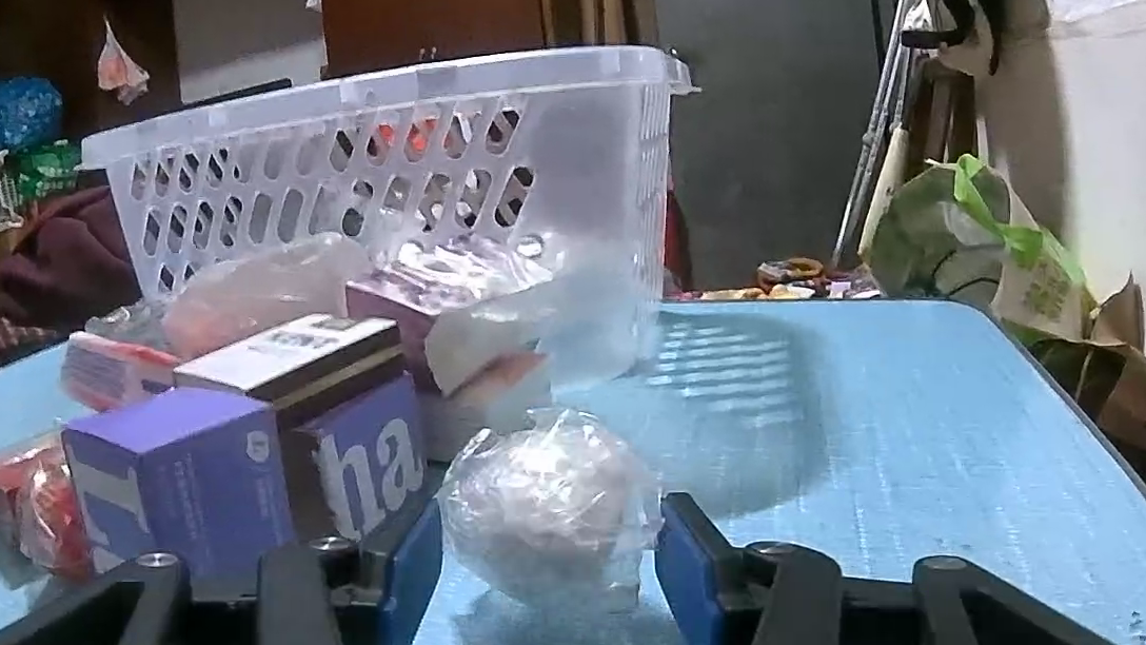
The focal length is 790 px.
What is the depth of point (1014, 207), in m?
0.68
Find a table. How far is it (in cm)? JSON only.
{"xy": [928, 444], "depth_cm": 23.1}
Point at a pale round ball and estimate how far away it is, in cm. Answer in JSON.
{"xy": [549, 512], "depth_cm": 12.3}
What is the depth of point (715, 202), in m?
2.70
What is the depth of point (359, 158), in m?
0.29
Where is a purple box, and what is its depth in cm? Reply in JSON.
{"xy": [180, 475], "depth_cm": 14.7}
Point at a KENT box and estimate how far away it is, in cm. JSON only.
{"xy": [291, 359], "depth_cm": 19.4}
